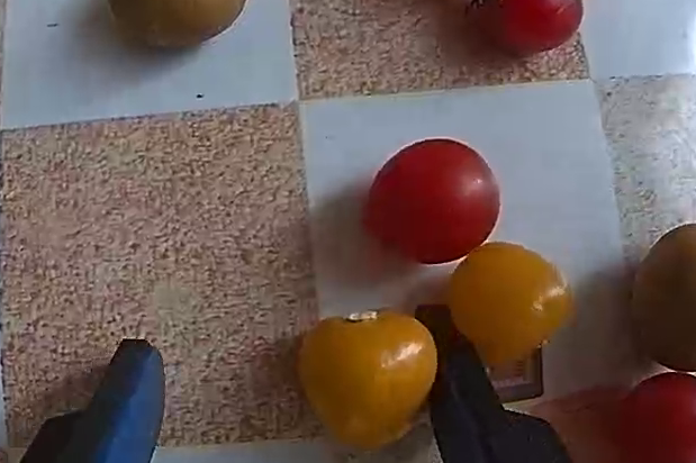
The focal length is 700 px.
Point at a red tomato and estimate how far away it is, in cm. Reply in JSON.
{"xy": [435, 198], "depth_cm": 11.8}
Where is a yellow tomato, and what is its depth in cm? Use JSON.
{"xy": [367, 371], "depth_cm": 10.7}
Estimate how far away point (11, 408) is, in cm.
12.5
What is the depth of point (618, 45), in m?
0.144
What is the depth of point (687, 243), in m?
0.114
